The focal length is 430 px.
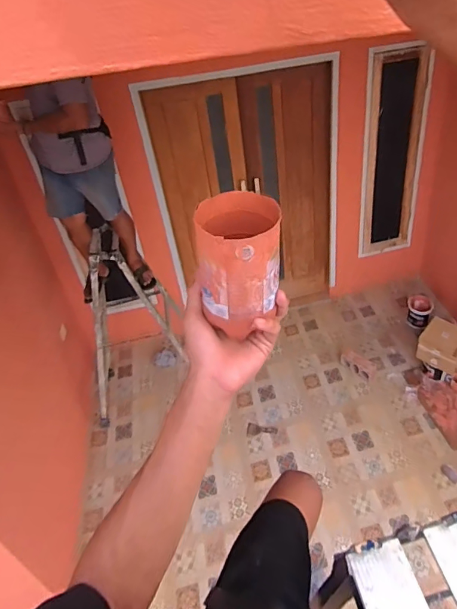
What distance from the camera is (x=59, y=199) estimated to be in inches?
83.14

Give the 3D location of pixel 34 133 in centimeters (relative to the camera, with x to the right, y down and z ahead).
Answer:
(-83.9, -75.9, 182.6)

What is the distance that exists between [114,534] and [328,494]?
2431 mm

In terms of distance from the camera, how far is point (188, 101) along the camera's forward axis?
8.095 feet

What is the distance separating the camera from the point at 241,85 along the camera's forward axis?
2.434m

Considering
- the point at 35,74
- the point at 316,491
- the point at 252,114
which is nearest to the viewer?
the point at 35,74

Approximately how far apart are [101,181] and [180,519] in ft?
6.028

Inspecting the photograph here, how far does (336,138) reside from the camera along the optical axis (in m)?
2.671

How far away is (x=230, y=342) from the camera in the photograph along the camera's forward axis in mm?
494

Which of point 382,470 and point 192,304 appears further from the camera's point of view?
point 382,470

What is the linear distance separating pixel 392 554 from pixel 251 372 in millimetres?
410

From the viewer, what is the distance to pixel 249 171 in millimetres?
2830

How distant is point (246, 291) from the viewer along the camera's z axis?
43.1cm

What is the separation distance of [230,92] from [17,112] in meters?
1.243

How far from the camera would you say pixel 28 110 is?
1744 mm

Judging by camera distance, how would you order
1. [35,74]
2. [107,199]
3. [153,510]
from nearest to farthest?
[35,74] < [153,510] < [107,199]

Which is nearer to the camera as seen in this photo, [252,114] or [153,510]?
[153,510]

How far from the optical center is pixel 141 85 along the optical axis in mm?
2255

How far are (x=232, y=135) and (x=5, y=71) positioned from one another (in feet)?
8.762

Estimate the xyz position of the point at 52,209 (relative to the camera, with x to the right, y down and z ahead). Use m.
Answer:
(-0.881, -0.502, 2.189)

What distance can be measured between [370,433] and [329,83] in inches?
84.48

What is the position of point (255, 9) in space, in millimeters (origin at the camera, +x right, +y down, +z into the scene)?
(14, -152, 195)

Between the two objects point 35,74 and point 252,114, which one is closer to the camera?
point 35,74
